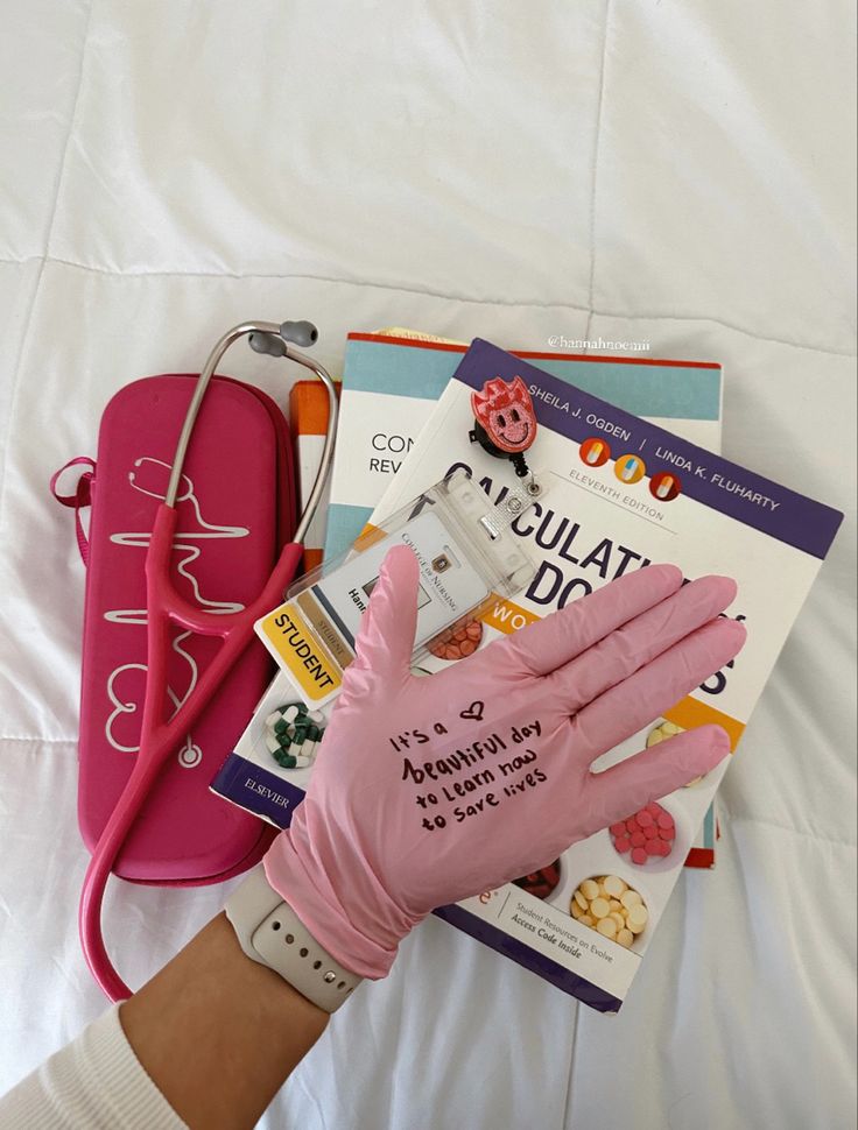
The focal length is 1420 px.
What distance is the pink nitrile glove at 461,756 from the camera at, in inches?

approx. 24.8 inches

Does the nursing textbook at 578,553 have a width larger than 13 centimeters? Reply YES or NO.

YES

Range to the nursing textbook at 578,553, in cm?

approx. 69.4 centimeters

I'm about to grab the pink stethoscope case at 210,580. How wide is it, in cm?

approx. 8.9 centimeters

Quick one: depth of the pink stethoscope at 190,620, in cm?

approx. 67.9 centimeters

